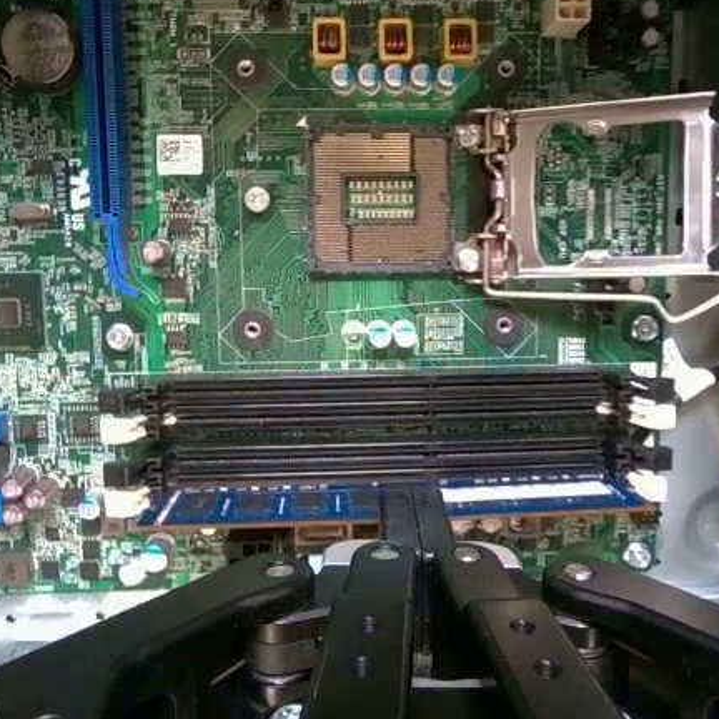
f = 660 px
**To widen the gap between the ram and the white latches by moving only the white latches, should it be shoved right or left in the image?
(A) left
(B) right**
(A)

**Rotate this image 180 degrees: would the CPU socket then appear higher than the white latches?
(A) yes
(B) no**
(B)

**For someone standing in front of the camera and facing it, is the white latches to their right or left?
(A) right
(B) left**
(A)

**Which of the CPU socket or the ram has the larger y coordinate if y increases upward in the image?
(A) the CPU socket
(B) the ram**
(A)

